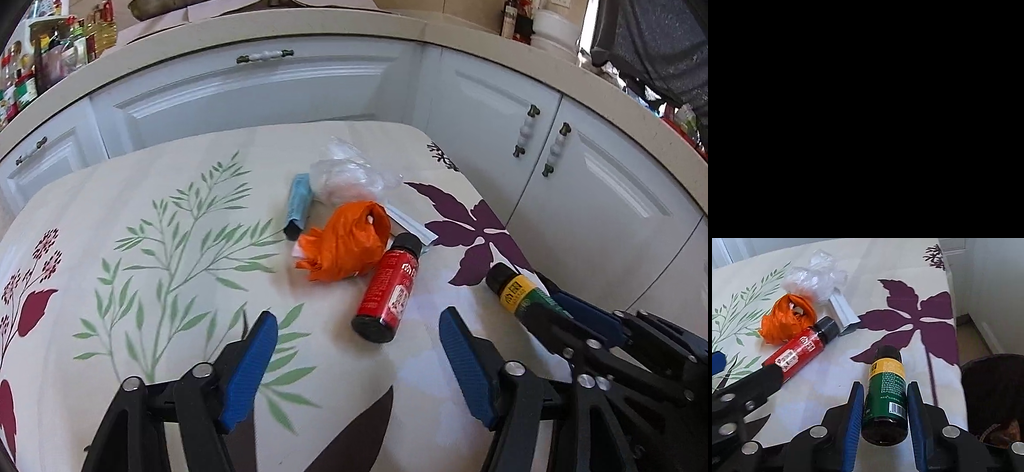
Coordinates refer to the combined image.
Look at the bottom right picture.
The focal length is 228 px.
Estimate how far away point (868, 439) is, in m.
0.106
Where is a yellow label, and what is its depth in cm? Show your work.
Location: (887, 366)
Edges: (870, 368), (904, 369)
Size in the image = √((904 − 870)² + (369 − 368)²) = 34 px
Actual size ≈ 2.0 cm
Distance = focal length × actual size / size in the image = 228 × 2.0 / 34 = 13.4 cm
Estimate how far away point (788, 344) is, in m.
0.169
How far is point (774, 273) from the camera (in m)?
0.326
